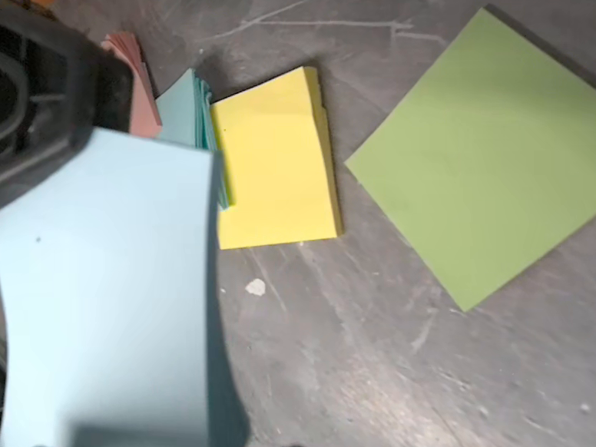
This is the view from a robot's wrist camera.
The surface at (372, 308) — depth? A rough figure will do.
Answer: around 247 mm
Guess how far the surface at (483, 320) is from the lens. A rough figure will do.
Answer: around 222 mm
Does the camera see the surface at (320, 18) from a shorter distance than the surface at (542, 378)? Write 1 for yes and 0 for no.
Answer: 0
